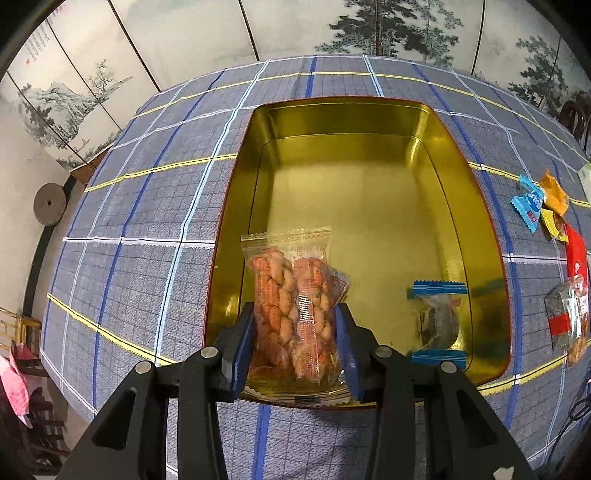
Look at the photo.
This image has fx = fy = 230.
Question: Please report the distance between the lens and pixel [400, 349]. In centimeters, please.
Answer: 13.4 centimeters.

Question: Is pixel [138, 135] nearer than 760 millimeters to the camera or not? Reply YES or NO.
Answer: YES

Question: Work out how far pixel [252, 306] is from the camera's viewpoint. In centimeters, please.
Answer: Close to 10.8 centimeters.

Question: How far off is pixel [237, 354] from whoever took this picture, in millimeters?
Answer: Roughly 77 millimeters from the viewpoint.

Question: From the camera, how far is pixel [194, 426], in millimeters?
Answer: Its depth is about 42 millimeters.

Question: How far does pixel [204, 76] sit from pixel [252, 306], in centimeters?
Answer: That's roughly 56.1 centimeters.

